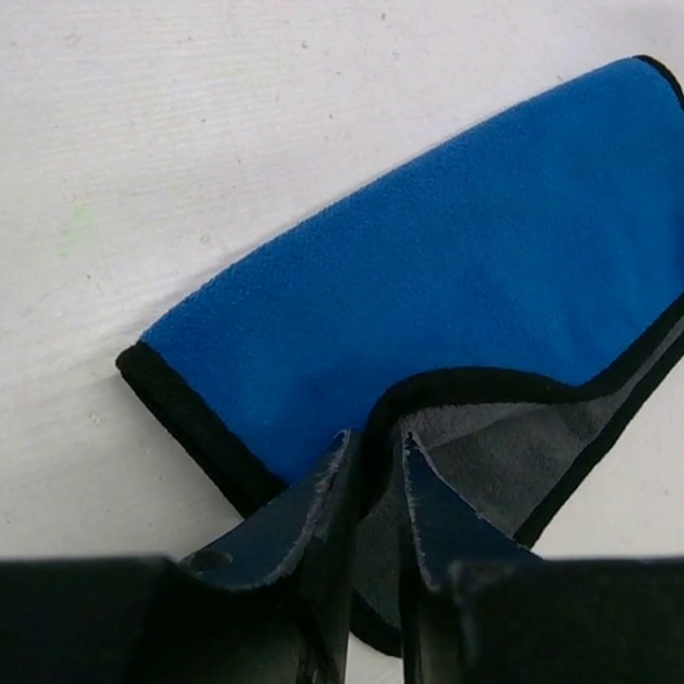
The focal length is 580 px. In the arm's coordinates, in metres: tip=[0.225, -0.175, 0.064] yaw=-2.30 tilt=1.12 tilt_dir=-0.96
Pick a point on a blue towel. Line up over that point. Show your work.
Blue towel: at (475, 264)
Spot straight below the gripper: (312, 447)
Offset right in the image ≈ 0.053 m
Offset up in the image ≈ 0.068 m
Image right, in the arm's axes = (cos(yaw), sin(yaw)) = (cos(-2.30), sin(-2.30)) = (-0.666, -0.746)
Image up, in the arm's axes = (-sin(yaw), cos(yaw)) = (0.746, -0.666)
Move = offset right * image right + offset up * image up = 0.053 * (-0.666, -0.746) + 0.068 * (0.746, -0.666) = (0.015, -0.085) m
Target = tip + move = (0.225, -0.175) + (0.015, -0.085) = (0.240, -0.260) m
Length of the move = sqrt(0.015^2 + (-0.085)^2) = 0.086 m
Lined up to begin with (within 0.02 m)? 0.086 >= 0.02, so no
